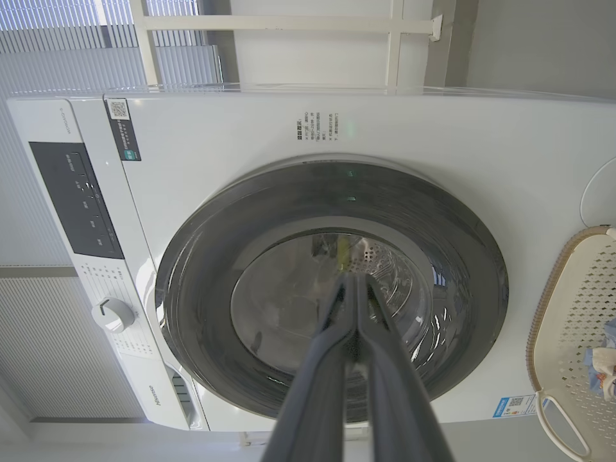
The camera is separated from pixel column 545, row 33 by 59.0 centimetres.
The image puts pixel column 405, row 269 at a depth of 44.8 centimetres.
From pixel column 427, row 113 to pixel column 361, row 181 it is 10.8 centimetres.
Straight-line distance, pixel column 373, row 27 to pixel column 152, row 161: 93.8 centimetres.
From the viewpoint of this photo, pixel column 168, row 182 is 40.1 centimetres away.
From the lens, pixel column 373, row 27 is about 101.5 centimetres away.
